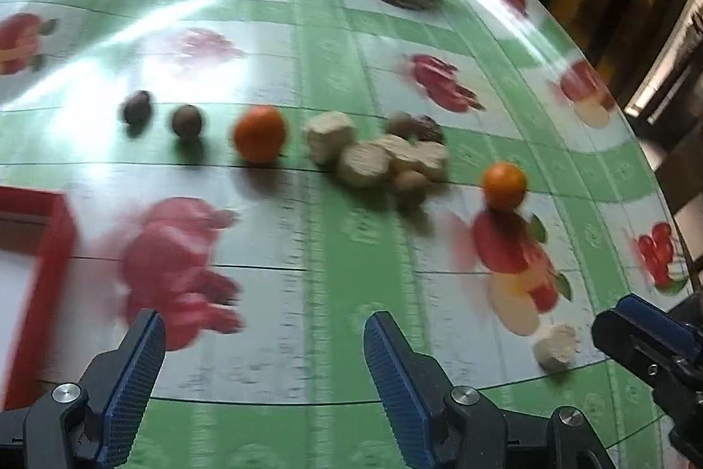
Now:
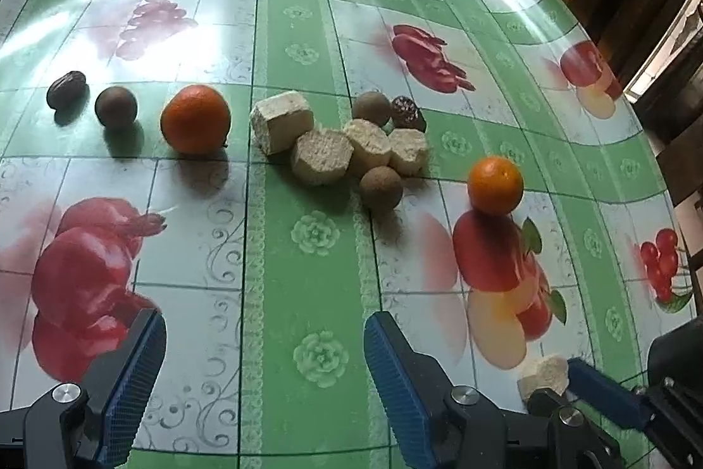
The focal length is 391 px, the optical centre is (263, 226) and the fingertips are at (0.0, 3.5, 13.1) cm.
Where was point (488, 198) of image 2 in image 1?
[499, 198]
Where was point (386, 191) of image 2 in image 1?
[417, 190]
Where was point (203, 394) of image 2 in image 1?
[278, 354]
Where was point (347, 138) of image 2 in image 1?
[383, 148]
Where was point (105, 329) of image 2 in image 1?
[190, 303]
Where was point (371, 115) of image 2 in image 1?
[399, 131]
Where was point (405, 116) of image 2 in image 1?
[426, 131]
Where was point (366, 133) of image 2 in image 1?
[396, 145]
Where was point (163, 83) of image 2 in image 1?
[222, 104]
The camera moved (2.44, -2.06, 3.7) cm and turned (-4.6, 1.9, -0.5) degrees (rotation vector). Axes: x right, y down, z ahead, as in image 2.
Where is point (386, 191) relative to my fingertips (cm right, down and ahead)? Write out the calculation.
In image 1: (417, 190)
Lens distortion: small
With the camera's turn undone = (417, 190) rotated by (4.6, -1.9, 0.5) degrees = (404, 160)
Disparity in y = 160 - 191 = -31 px
Pixels from centre = 160 - 226 = -66 px
Depth = (focal length * move down - pixels from centre * move ahead) / disparity = (391 * (-2.06) - (-66) * 3.7) / (-31) = (-805.46 - (-244.2)) / (-31) = -561.26 / (-31) = 18.1 cm
Right of the camera ~ 5.9 cm
Down from the camera ~ -1.7 cm
From the fingertips = (right, down, depth) - fingertips = (5.9, -1.7, 18.1) - (0.0, 3.5, 13.1) = (5.9, -5.2, 5.0) cm
Between the fingers? no
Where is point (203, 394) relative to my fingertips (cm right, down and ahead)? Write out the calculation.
In image 1: (278, 354)
Lens distortion: too large to triangulate
Depth by eye ~ 14.2 cm
Right of the camera ~ -2.4 cm
Down from the camera ~ 6.6 cm
From the fingertips = (right, down, depth) - fingertips = (-2.4, 6.6, 14.2) - (0.0, 3.5, 13.1) = (-2.4, 3.1, 1.1) cm
Between the fingers? no
